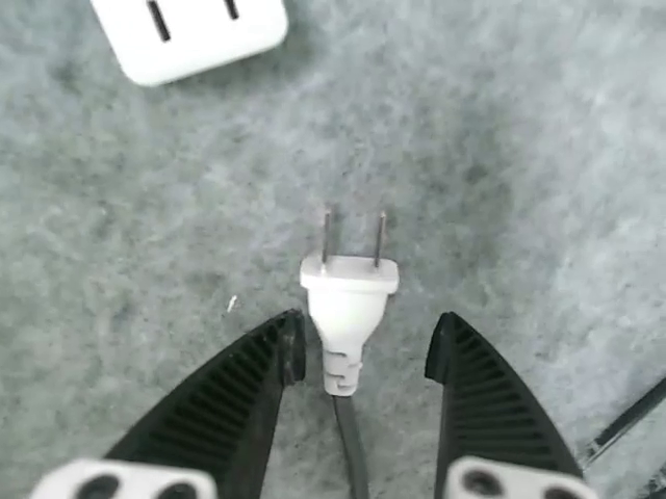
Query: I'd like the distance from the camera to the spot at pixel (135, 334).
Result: 4.7 inches.
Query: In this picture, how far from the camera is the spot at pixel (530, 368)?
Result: 6.3 inches.
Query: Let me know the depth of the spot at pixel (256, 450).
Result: 3.7 inches.
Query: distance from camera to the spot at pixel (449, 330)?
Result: 4.7 inches.
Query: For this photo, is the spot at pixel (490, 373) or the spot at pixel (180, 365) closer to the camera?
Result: The spot at pixel (490, 373).
